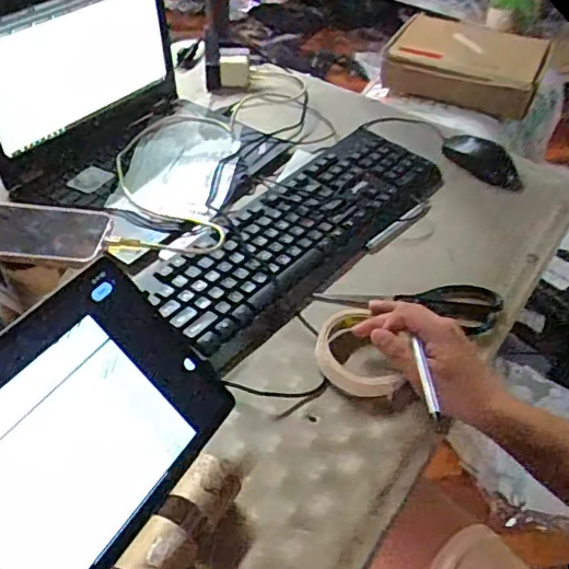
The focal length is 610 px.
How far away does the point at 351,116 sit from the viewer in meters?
0.920

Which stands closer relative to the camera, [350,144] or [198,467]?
[198,467]

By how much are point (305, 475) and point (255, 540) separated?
2.64 inches

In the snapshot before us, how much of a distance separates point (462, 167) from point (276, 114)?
288 mm

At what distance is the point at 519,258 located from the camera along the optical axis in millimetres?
717

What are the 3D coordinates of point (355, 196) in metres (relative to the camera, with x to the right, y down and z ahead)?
(0.087, -0.109, 0.751)

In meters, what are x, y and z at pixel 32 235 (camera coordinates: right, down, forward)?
(-0.226, -0.044, 0.544)

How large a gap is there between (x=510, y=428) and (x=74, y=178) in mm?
600

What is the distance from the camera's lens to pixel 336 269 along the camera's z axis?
688 mm

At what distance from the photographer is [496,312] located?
65.2 centimetres

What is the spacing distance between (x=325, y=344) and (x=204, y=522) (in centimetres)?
20.2

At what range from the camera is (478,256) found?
0.721m

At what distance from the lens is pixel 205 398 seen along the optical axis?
0.494 metres

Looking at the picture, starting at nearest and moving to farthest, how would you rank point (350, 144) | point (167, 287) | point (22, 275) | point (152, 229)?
point (22, 275), point (167, 287), point (152, 229), point (350, 144)

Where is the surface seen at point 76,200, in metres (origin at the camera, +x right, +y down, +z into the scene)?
(-0.268, -0.107, 0.779)

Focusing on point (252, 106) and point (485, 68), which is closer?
point (252, 106)

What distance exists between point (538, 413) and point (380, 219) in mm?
307

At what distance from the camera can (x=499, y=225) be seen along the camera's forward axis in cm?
76.8

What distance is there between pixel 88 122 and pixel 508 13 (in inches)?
91.24

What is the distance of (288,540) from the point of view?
0.465 m

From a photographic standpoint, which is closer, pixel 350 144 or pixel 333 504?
pixel 333 504

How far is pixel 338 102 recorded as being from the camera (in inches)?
37.90

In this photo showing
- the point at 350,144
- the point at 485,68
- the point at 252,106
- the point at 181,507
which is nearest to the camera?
the point at 181,507
